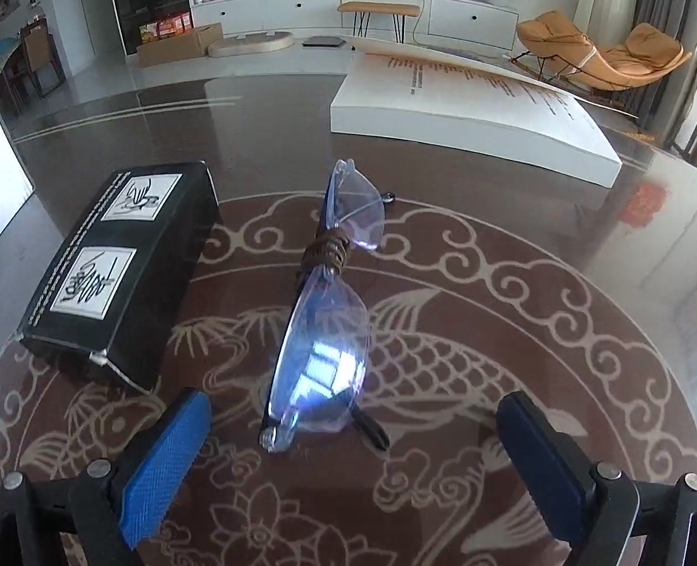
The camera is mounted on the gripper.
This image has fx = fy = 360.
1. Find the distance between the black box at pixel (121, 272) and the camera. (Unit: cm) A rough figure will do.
around 11 centimeters
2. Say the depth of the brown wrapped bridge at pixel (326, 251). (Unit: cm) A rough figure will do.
around 12 centimeters
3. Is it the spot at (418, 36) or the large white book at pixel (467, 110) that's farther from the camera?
the spot at (418, 36)
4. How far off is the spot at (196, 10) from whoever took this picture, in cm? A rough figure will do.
around 200 centimeters
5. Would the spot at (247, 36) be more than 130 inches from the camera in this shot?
nope
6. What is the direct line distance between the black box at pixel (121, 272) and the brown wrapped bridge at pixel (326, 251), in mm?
around 76 millimeters
